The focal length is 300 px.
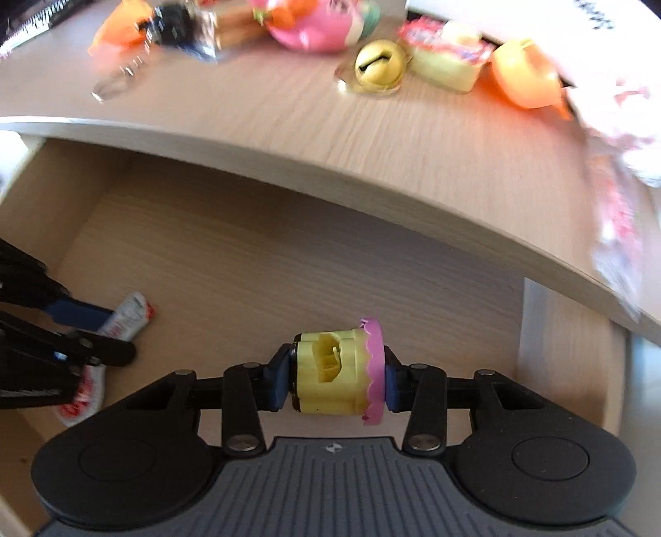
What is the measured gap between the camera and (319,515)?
37 mm

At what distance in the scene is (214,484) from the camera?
0.138 feet

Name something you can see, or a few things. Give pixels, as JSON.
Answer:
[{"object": "toy", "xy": [330, 374]}, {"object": "gold bell", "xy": [378, 62]}, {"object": "sachet", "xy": [127, 318]}, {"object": "drawer", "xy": [247, 264]}, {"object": "desk", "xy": [372, 136]}, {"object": "orange cup", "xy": [525, 74]}]

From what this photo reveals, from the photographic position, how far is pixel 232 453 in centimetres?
5.1

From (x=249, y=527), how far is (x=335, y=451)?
24 mm

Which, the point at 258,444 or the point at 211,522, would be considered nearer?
the point at 211,522

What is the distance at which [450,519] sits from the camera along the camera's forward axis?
34 mm

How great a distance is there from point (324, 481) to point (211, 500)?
1.9cm

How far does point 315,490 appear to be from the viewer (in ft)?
0.139

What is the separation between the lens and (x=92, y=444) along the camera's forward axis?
0.142 ft

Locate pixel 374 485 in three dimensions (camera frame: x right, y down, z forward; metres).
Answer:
(0.008, 0.034, 0.043)

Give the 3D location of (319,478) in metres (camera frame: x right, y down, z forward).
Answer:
(-0.001, 0.034, 0.045)

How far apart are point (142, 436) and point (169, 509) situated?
22 millimetres

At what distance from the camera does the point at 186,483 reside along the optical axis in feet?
0.132

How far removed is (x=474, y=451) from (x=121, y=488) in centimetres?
6.6

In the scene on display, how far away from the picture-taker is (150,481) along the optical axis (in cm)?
3.8
